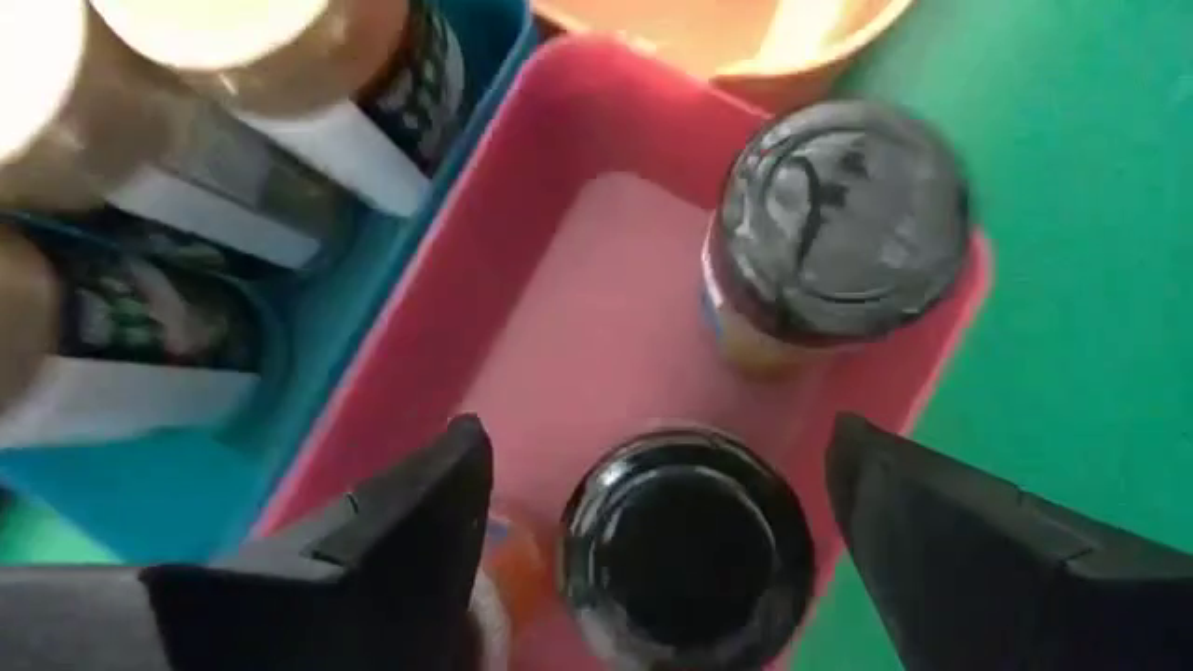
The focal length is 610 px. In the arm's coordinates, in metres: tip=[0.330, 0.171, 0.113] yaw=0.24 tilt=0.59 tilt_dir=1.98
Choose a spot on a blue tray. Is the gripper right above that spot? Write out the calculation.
Blue tray: at (466, 112)
Going straight down, the gripper lands at: (657, 446)
Offset right in the picture ≈ -0.055 m
Offset up in the picture ≈ 0.101 m
Picture right, in the arm's axes = (cos(yaw), sin(yaw)) = (cos(0.24), sin(0.24)) = (0.971, 0.238)
Picture up, in the arm's axes = (-sin(yaw), cos(yaw)) = (-0.238, 0.971)
Move = offset right · picture right + offset up · picture up = -0.055 · (0.971, 0.238) + 0.101 · (-0.238, 0.971) = (-0.077, 0.085) m
New position = tip + move = (0.330, 0.171) + (-0.077, 0.085) = (0.253, 0.256) m
Length of the move = √((-0.077)² + 0.085²) = 0.115 m
Lined up (within 0.02 m)? 0.115 ≥ 0.02, so no
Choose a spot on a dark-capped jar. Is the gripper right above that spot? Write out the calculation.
Dark-capped jar: at (688, 548)
Going straight down, the gripper lands at: (657, 446)
Offset right in the picture ≈ 0.005 m
Offset up in the picture ≈ -0.017 m
Picture right, in the arm's axes = (cos(yaw), sin(yaw)) = (cos(0.24), sin(0.24)) = (0.971, 0.238)
Picture up, in the arm's axes = (-sin(yaw), cos(yaw)) = (-0.238, 0.971)
Move = offset right · picture right + offset up · picture up = 0.005 · (0.971, 0.238) + (-0.017) · (-0.238, 0.971) = (0.009, -0.015) m
New position = tip + move = (0.330, 0.171) + (0.009, -0.015) = (0.339, 0.156) m
Length of the move = √(0.009² + (-0.015)²) = 0.017 m
Lined up (within 0.02 m)? 0.017 < 0.02, so yes
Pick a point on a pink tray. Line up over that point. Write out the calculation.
Pink tray: at (580, 261)
Going straight down, the gripper lands at: (657, 446)
Offset right in the picture ≈ -0.028 m
Offset up in the picture ≈ 0.072 m
Picture right, in the arm's axes = (cos(yaw), sin(yaw)) = (cos(0.24), sin(0.24)) = (0.971, 0.238)
Picture up, in the arm's axes = (-sin(yaw), cos(yaw)) = (-0.238, 0.971)
Move = offset right · picture right + offset up · picture up = -0.028 · (0.971, 0.238) + 0.072 · (-0.238, 0.971) = (-0.044, 0.063) m
New position = tip + move = (0.330, 0.171) + (-0.044, 0.063) = (0.286, 0.234) m
Length of the move = √((-0.044)² + 0.063²) = 0.077 m
Lined up to begin with (within 0.02 m)? 0.077 ≥ 0.02, so no
